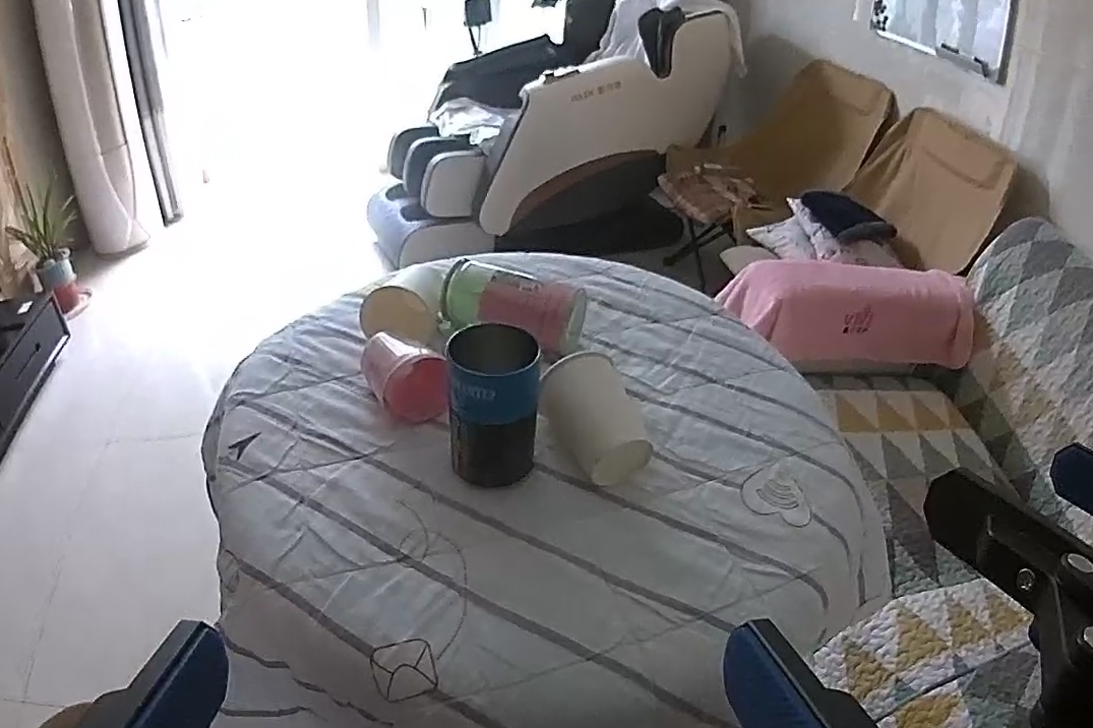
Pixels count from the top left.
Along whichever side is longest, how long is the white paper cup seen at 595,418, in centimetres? 10.4 centimetres
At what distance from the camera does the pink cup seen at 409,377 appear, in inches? 19.9 inches
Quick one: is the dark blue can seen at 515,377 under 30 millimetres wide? No
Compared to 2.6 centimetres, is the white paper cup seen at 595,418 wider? Yes
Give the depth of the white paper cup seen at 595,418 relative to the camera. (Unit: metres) 0.460 metres
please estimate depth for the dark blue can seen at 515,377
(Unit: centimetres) 40.7 centimetres
